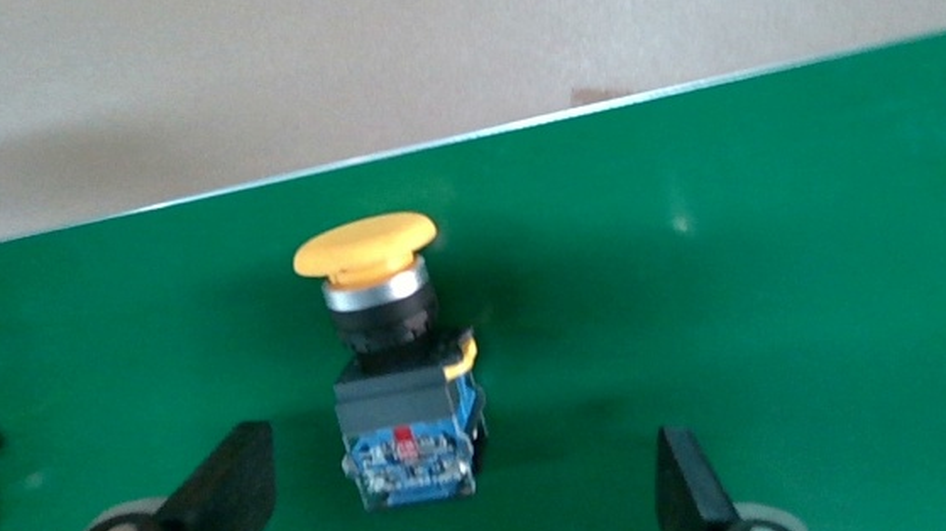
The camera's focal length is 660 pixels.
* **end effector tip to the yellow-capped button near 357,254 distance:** 5.6 cm
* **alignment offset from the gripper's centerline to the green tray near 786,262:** 8.8 cm right / 4.1 cm up
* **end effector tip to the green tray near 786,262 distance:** 10.0 cm
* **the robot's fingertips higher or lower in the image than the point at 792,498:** higher
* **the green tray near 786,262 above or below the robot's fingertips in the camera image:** above
